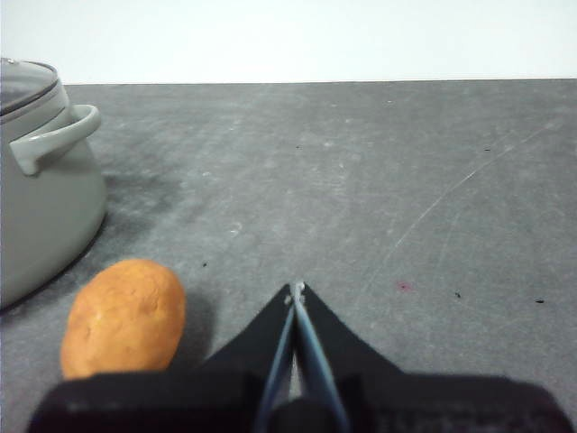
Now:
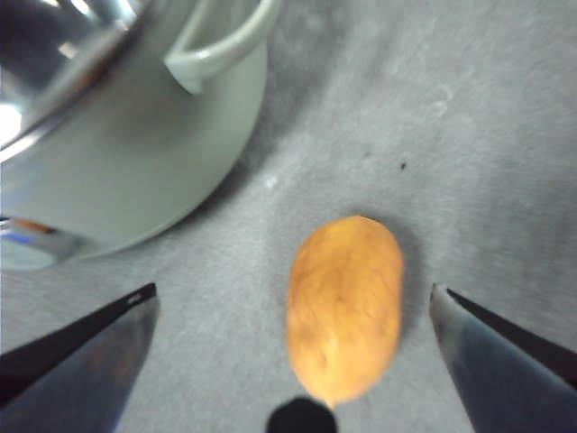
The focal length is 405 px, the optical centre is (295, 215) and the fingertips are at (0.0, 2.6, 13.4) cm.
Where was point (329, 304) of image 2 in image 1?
[101, 292]
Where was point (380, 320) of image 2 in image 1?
[146, 300]
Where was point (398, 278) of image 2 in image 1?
[169, 284]
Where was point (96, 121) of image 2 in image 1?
out of view
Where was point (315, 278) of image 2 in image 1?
[95, 283]
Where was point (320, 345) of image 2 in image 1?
[87, 321]
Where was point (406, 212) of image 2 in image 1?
[203, 290]
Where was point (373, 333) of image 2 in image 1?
[137, 307]
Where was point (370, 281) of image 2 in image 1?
[142, 280]
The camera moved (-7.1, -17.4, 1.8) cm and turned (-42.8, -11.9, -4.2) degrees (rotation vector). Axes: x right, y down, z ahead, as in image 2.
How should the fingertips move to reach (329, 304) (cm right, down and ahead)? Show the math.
In image 1: (101, 292)
Lens distortion: small
Corrected for the turn = (101, 292) rotated by (42.8, 11.9, 4.2) degrees = (184, -46)
Parallax in y = -46 - 304 = -350 px
Pixels from centre = -46 - 215 = -261 px
Depth = (focal length * move down - pixels from centre * move ahead) / parallax = (405 * (-17.4) - (-261) * 1.8) / (-350) = (-7047 - (-469.8)) / (-350) = -6577.2 / (-350) = 18.8 cm
Right of the camera = (x - centre x) * depth / focal length = (329 - 295) * 18.8 / 405 = 1.6 cm
Down from the camera = (y - centre y) * depth / focal length = (304 - 215) * 18.8 / 405 = 4.1 cm
From the fingertips = (right, down, depth) - fingertips = (1.6, 4.1, 18.8) - (0.0, 2.6, 13.4) = (1.6, 1.5, 5.4) cm
Between the fingers? no
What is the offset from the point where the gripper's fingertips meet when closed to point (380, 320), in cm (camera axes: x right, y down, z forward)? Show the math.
In image 1: (146, 300)
Lens distortion: small
Corrected for the turn = (146, 300) rotated by (42.8, 11.9, 4.2) degrees = (231, -34)
Parallax in y = -34 - 320 = -354 px
Pixels from centre = -34 - 215 = -249 px
Depth = (focal length * move down - pixels from centre * move ahead) / parallax = (405 * (-17.4) - (-249) * 1.8) / (-354) = (-7047 - (-448.2)) / (-354) = -6598.8 / (-354) = 18.6 cm
Right of the camera = (x - centre x) * depth / focal length = (380 - 295) * 18.6 / 405 = 3.9 cm
Down from the camera = (y - centre y) * depth / focal length = (320 - 215) * 18.6 / 405 = 4.8 cm
From the fingertips = (right, down, depth) - fingertips = (3.9, 4.8, 18.6) - (0.0, 2.6, 13.4) = (3.9, 2.2, 5.2) cm
Between the fingers? no
